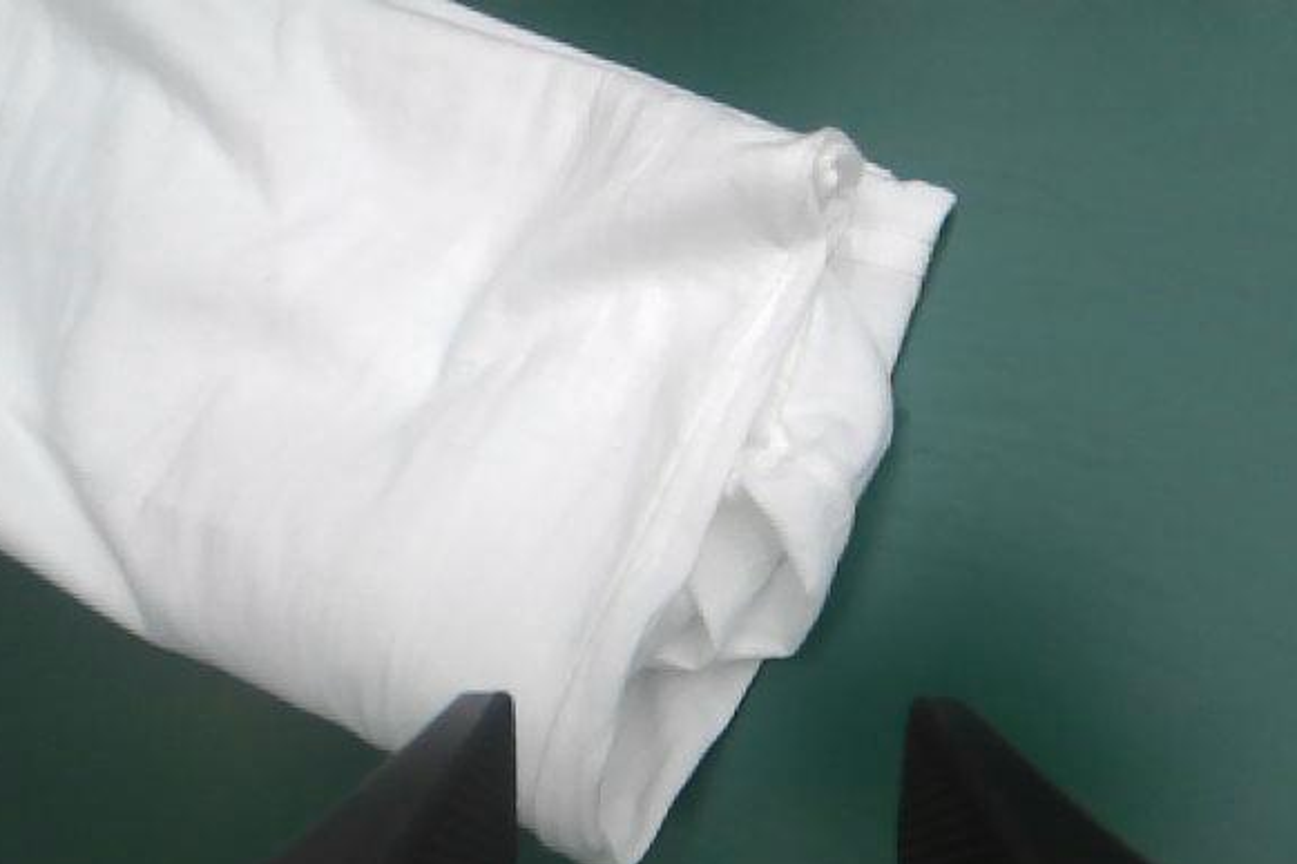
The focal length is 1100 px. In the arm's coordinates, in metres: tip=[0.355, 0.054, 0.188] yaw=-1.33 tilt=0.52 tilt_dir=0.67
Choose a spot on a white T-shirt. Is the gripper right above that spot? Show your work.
White T-shirt: pixel (438, 358)
Spot straight below the gripper: (821, 696)
Gap right in the image: about -0.085 m
Gap up in the image: about 0.071 m
Image right, in the arm's axes = (cos(yaw), sin(yaw)) = (cos(-1.33), sin(-1.33)) = (0.238, -0.971)
Image up, in the arm's axes = (-sin(yaw), cos(yaw)) = (0.971, 0.238)
Move = gap right * image right + gap up * image up = -0.085 * (0.238, -0.971) + 0.071 * (0.971, 0.238) = (0.049, 0.099) m
New position = tip + move = (0.355, 0.054) + (0.049, 0.099) = (0.404, 0.153) m
Distance to move = sqrt(0.049^2 + 0.099^2) = 0.110 m
Lined up (within 0.02 m)? 0.110 >= 0.02, so no
